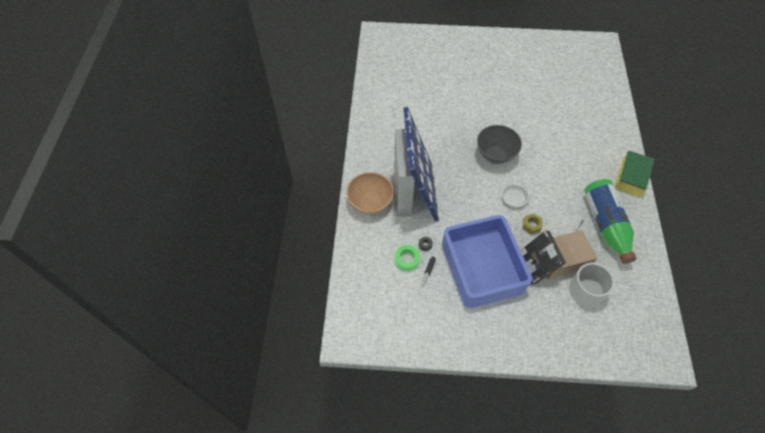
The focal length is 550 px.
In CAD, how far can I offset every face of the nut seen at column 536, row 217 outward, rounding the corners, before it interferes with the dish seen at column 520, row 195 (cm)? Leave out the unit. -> 2.8
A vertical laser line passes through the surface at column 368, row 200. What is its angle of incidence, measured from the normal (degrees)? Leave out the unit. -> 0
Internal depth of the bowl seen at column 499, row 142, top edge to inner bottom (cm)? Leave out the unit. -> 4.8
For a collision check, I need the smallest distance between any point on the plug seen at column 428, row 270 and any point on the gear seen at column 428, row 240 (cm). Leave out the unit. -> 1.7
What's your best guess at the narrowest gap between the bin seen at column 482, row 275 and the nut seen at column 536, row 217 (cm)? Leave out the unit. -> 4.6
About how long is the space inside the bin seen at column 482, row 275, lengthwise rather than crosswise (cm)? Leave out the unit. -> 14.7
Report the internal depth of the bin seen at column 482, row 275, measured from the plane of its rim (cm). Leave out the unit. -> 4.6
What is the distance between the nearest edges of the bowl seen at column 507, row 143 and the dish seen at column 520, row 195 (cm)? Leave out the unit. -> 5.3
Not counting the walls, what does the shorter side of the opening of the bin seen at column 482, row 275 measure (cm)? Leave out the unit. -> 12.0
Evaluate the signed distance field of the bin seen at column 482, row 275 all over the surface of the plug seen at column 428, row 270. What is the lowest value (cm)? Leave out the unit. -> 2.3
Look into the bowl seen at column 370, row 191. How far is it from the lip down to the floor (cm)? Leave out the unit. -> 3.9
